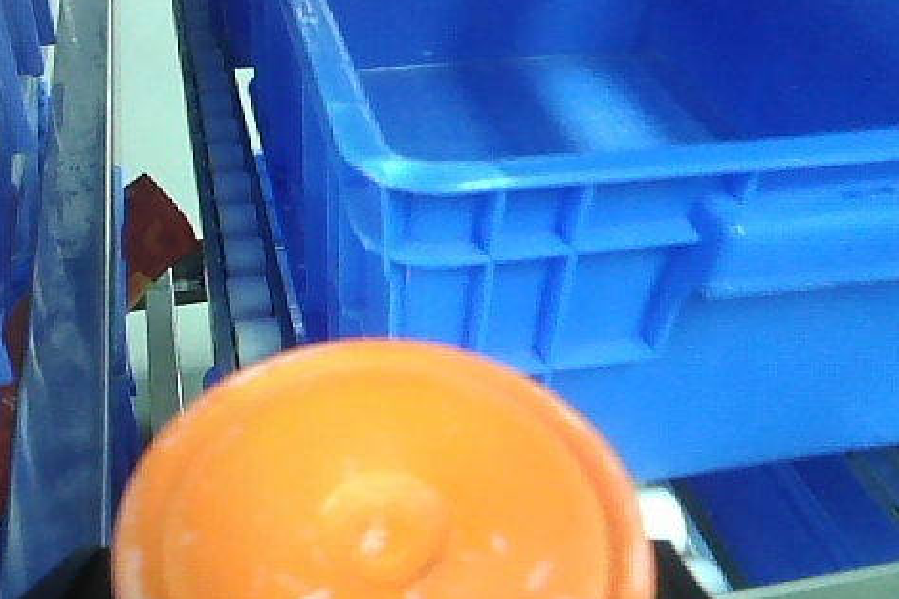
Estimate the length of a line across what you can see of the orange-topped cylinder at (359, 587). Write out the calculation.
Actual size ≈ 4.8 cm
Edge pixels: (113, 587), (655, 587)
Size in the image = 655 - 113 = 542 px
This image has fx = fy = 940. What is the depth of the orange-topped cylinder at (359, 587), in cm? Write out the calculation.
Depth = focal length × actual size / size in the image = 940 × 4.8 / 542 = 8.3 cm
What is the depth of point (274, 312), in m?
0.483
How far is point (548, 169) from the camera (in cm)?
27.2
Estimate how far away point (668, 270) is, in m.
0.313
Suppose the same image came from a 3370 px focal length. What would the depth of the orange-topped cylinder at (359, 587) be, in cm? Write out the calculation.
Depth = focal length × actual size / size in the image = 3370 × 4.8 / 542 = 29.8 cm
